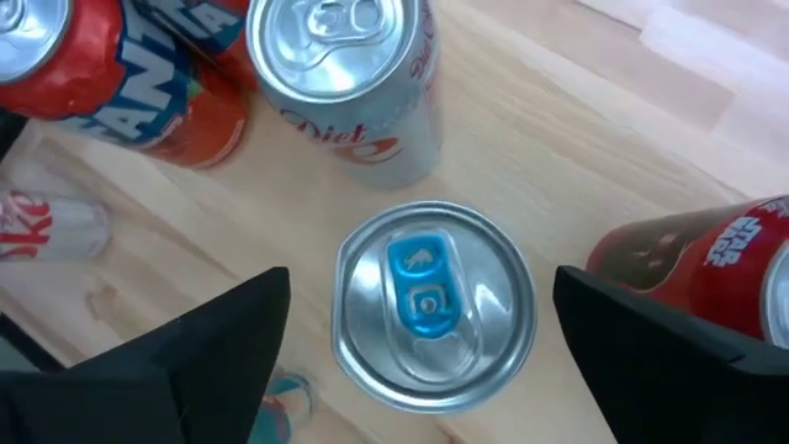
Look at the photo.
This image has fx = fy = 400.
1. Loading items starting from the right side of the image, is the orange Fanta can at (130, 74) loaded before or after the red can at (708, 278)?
after
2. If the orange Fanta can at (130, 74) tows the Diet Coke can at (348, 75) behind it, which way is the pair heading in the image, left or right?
left
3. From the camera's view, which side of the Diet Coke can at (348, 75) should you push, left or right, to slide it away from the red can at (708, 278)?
right
